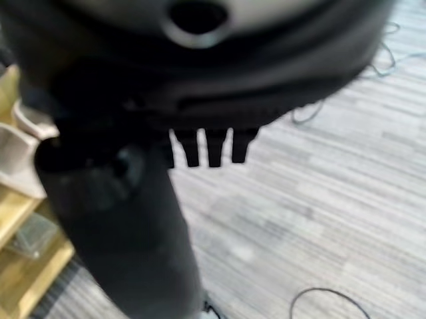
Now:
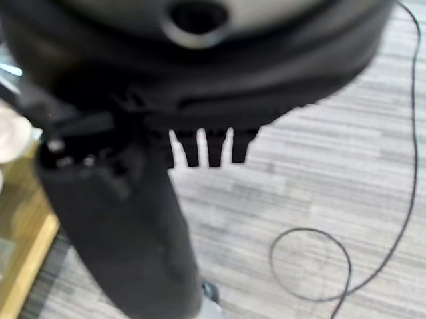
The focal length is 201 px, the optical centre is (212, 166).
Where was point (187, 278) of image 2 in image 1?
on the gripper
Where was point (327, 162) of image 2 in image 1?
[370, 221]
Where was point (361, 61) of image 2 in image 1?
on the gripper
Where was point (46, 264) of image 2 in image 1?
hidden
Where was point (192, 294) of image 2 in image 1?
on the gripper
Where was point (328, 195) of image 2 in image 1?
[366, 257]
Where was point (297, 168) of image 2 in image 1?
[337, 220]
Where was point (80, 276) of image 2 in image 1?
hidden
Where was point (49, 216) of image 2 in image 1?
hidden
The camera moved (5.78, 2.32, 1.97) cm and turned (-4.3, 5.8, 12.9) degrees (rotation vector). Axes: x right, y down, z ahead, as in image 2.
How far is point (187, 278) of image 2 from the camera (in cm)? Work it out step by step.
Same point in image 1: it moves with the camera, so can't triangulate
Depth ≈ 9.2 cm
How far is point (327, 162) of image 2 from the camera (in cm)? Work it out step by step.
Same point in image 1: (370, 221)
Lens distortion: small
With the camera's turn undone = (370, 221) rotated by (4.3, -5.8, -12.9) degrees = (344, 171)
Disparity in x = 344 - 327 = 17 px
Pixels from centre = 344 - 212 = 132 px
Depth = (focal length × move right - pixels from centre × move ahead) / disparity = (201 × 5.78 - 132 × 1.97) / 17 = (1161.78 - 260.04) / 17 = 901.74 / 17 = 53.0 cm
